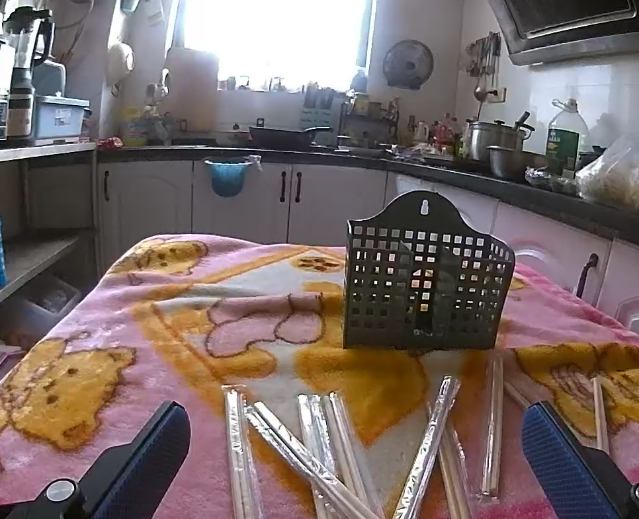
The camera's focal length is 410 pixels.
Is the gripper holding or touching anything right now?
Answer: The gripper's jaws are open and it isn't holding anything.
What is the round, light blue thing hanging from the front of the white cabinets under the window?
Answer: A small hanging bucket or bin
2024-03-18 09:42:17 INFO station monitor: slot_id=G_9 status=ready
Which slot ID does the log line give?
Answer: The log line gives the slot ID as G_9.
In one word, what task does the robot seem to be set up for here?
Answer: Sorting
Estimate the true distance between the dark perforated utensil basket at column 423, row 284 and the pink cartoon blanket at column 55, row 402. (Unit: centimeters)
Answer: The direct distance between the dark perforated utensil basket at column 423, row 284 and the pink cartoon blanket at column 55, row 402 works out to 37.1 cm.
